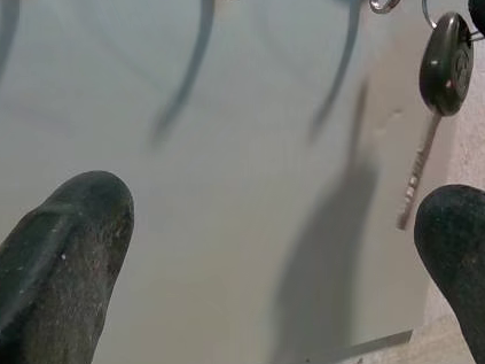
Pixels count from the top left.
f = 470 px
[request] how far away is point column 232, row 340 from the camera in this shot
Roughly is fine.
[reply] Approx. 8 inches
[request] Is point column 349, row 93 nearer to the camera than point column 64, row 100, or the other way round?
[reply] Point column 64, row 100
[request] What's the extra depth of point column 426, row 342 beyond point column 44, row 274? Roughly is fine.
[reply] Approx. 8 inches
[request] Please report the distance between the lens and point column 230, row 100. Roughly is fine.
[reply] Approx. 7 inches
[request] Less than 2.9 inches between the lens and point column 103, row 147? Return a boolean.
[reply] False
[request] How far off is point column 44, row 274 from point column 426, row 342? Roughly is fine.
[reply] Approx. 10 inches
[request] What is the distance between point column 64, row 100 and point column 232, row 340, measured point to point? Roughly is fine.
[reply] Approx. 5 inches
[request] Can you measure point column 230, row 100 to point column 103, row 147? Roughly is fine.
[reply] Approx. 2 inches
